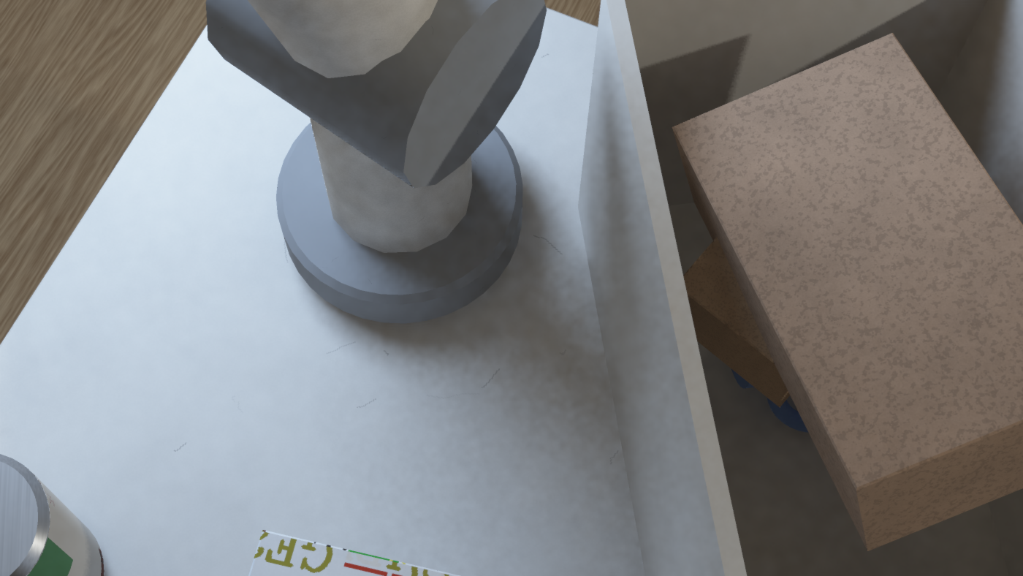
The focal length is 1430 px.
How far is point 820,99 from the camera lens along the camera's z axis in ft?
2.084

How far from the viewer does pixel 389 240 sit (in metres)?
0.787

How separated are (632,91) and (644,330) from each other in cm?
11.1

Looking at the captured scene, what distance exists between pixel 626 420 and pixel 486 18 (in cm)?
24.5

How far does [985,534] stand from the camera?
30.32 inches

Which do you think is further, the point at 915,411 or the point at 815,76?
the point at 815,76

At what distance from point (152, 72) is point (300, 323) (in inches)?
43.65

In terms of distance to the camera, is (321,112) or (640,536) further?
(640,536)

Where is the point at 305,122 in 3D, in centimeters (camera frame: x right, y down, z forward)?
(-12.6, -10.1, 87.6)

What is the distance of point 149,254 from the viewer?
0.838m

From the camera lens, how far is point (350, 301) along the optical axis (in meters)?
0.801

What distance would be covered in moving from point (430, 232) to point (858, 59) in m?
0.260

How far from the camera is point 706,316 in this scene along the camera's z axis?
2.172ft

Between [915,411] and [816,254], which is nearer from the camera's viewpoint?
[915,411]

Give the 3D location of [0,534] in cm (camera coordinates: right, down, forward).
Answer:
(-23.5, 11.3, 65.6)

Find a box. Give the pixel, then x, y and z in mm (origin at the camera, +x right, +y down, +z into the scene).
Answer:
(875,281), at (147, -3, 579)

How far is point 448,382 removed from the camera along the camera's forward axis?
0.806 m

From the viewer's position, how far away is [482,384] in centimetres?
80.6
